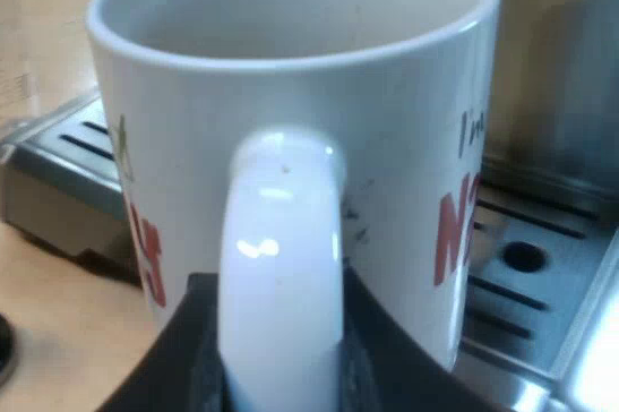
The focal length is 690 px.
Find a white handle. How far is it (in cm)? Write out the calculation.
Pixel: (281, 273)
Endpoints: (220, 274), (341, 276)
Size in pixels = sqrt((341 - 220)**2 + (276 - 274)**2) = 121 px
Actual size ~ 1.6 cm
Depth = focal length * actual size / size in pixels = 690 * 1.6 / 121 = 9.1 cm
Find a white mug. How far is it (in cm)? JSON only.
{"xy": [295, 82], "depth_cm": 11.6}
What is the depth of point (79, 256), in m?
0.373
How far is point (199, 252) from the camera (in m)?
0.139
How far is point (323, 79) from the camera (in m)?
0.117
